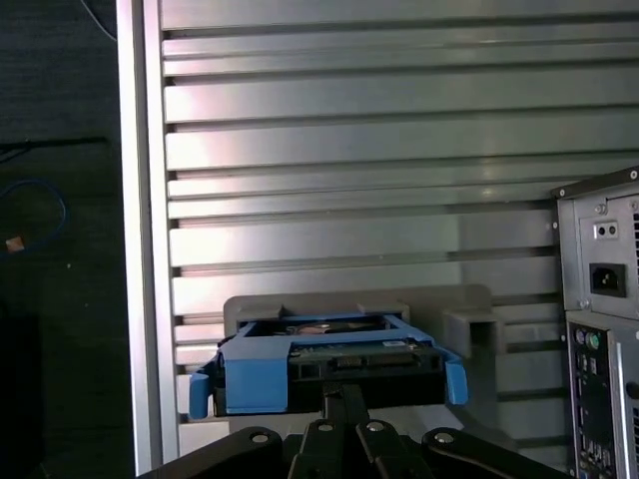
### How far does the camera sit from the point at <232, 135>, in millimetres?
approximately 327 mm

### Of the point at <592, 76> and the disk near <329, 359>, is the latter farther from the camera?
no

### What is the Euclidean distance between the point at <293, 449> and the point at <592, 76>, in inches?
approximately 15 in

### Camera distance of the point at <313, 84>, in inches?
approximately 13 in

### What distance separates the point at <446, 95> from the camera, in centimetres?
approximately 33 cm

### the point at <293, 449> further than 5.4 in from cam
no

